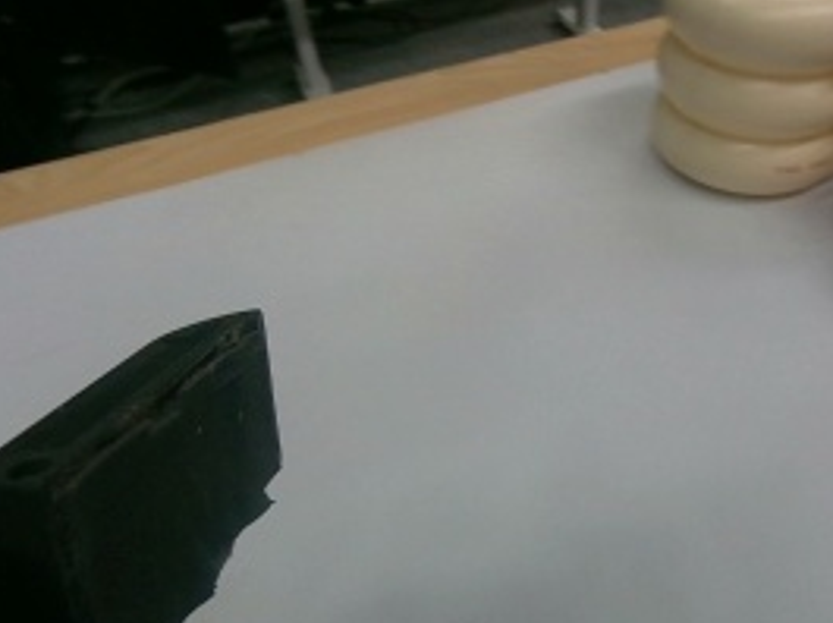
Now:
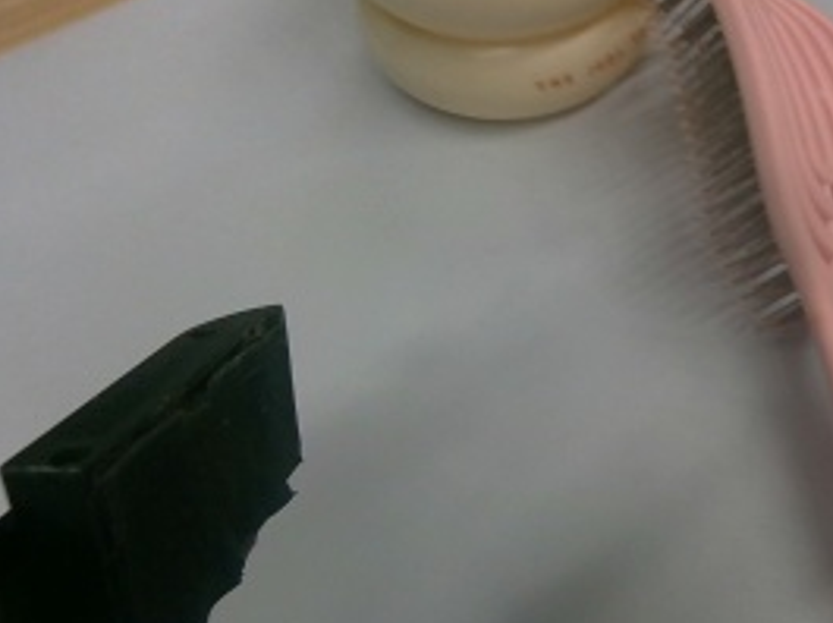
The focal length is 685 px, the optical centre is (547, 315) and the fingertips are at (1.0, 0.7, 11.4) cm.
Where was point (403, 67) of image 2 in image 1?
[681, 152]
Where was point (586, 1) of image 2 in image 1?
[815, 123]
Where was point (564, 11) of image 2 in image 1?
[800, 126]
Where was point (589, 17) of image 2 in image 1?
[814, 133]
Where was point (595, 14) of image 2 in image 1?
[818, 132]
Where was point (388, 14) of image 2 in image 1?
[680, 117]
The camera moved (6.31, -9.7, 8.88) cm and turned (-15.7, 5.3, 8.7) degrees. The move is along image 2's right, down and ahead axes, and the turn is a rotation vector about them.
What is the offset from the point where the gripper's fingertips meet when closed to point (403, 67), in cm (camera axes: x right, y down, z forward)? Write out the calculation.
Same point in image 1: (681, 152)
Lens distortion: small
Without the rotation = (681, 152) rotated by (15.7, -5.3, -8.7) degrees = (584, -78)
Disparity in x = 584 − 403 = 181 px
Pixels from centre = 584 − 547 = 37 px
Depth = (focal length × move right − pixels from centre × move ahead) ÷ disparity = (685 × 6.31 − 37 × 8.88) ÷ 181 = (4322.35 − 328.56) ÷ 181 = 3993.79 ÷ 181 = 22.1 cm
Right of the camera = (x − centre x) × depth ÷ focal length = (403 − 547) × 22.1 ÷ 685 = -4.6 cm
Down from the camera = (y − centre y) × depth ÷ focal length = (67 − 315) × 22.1 ÷ 685 = -8.0 cm
Offset = (right, down, depth) − fingertips = (-4.6, -8.0, 22.1) − (1.0, 0.7, 11.4) = (-5.6, -8.7, 10.7) cm
Would the fingertips close on that exact spot? no
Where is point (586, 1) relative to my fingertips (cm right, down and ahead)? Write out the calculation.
Same point in image 1: (815, 123)
Lens distortion: small
Without the rotation = (815, 123) rotated by (15.7, -5.3, -8.7) degrees = (724, -131)
Disparity in x = 724 − 586 = 138 px
Pixels from centre = 724 − 547 = 177 px
Depth = (focal length × move right − pixels from centre × move ahead) ÷ disparity = (685 × 6.31 − 177 × 8.88) ÷ 138 = (4322.35 − 1571.76) ÷ 138 = 2750.59 ÷ 138 = 19.9 cm
Right of the camera = (x − centre x) × depth ÷ focal length = (586 − 547) × 19.9 ÷ 685 = 1.1 cm
Down from the camera = (y − centre y) × depth ÷ focal length = (1 − 315) × 19.9 ÷ 685 = -9.1 cm
Offset = (right, down, depth) − fingertips = (1.1, -9.1, 19.9) − (1.0, 0.7, 11.4) = (0.1, -9.8, 8.5) cm
Would the fingertips close on that exact spot? no
